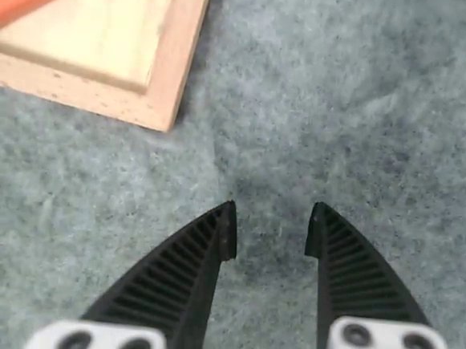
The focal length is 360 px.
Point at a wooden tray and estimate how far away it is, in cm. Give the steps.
Position in the image: (107, 50)
Edges: (41, 7), (193, 49)
Size in pixels = √((193 - 41)² + (49 - 7)²) = 158 px
Actual size ≈ 4.8 cm
Depth = focal length × actual size / size in pixels = 360 × 4.8 / 158 = 10.9 cm
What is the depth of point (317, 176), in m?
0.127
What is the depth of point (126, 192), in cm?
11.9
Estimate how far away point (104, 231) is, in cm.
11.9
